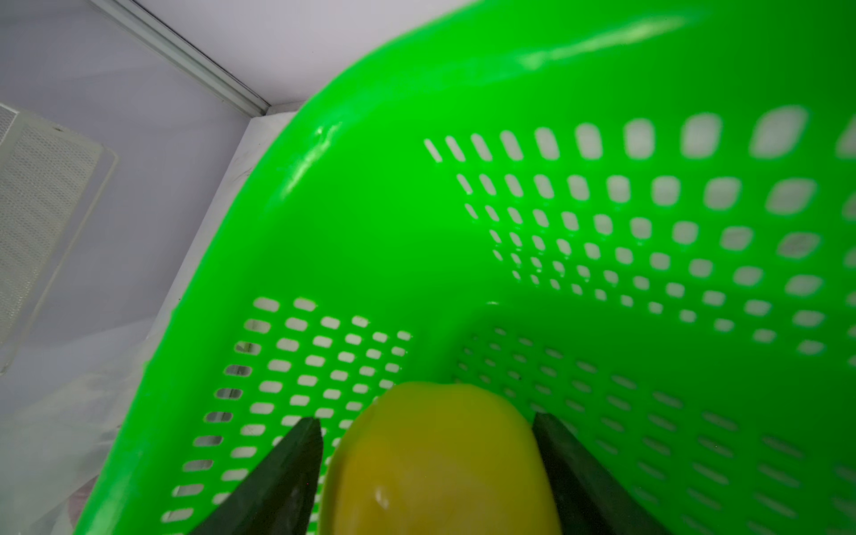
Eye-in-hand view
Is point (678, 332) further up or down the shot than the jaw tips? up
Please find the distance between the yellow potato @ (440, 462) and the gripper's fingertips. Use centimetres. 2.3
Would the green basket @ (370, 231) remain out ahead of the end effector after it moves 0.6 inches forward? yep
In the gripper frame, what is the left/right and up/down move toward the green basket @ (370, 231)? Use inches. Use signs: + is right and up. -0.7, 1.9
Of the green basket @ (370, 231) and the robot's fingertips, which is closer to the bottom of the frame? the robot's fingertips
